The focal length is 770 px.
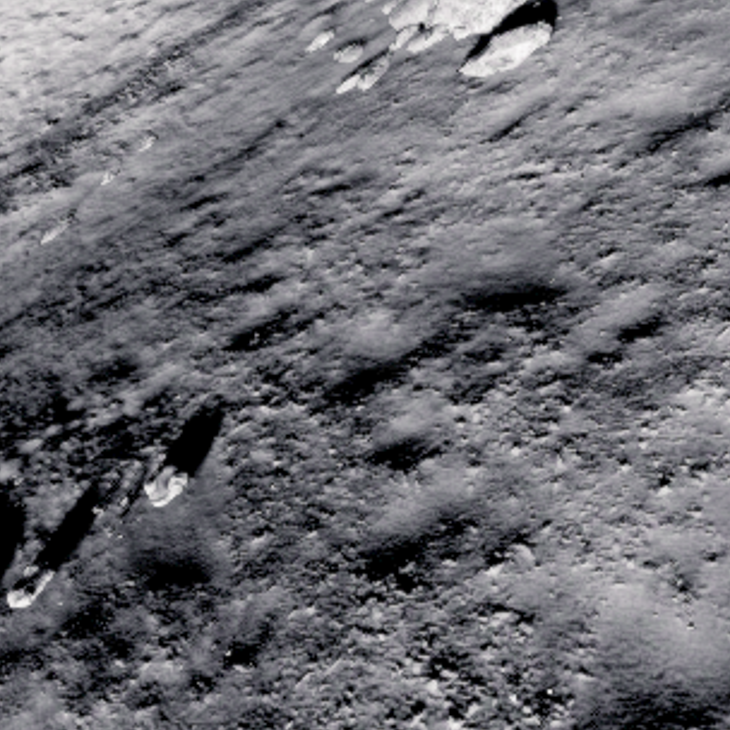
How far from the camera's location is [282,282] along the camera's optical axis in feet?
32.8

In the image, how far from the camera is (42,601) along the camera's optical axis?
26.7 ft

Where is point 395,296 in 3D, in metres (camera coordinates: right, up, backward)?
(0.36, 0.80, -8.54)

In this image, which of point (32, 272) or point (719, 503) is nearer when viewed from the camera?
point (719, 503)

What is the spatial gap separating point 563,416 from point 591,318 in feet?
3.55

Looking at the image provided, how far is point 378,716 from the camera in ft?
17.7

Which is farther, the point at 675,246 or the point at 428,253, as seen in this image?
the point at 428,253

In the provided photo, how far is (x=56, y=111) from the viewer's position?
25.3 meters

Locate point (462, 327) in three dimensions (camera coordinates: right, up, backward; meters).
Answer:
(0.99, 0.40, -7.63)

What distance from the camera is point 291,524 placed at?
7.07 m

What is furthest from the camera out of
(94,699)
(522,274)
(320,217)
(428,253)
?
(320,217)

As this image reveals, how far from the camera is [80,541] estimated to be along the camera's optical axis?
8528mm

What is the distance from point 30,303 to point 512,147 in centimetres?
988

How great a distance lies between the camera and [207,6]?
78.5ft

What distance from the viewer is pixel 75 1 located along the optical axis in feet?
107

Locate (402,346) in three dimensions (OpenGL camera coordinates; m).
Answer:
(0.41, 0.22, -7.91)

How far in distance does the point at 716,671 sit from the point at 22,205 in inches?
796

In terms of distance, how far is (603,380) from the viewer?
6.30m

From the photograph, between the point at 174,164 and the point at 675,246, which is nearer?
the point at 675,246

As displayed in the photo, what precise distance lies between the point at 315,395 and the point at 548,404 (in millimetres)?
2660

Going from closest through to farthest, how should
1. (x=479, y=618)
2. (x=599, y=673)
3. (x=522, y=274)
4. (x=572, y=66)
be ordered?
(x=599, y=673) < (x=479, y=618) < (x=522, y=274) < (x=572, y=66)

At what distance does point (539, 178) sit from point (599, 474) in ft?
13.5

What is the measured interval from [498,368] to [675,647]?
2894 millimetres
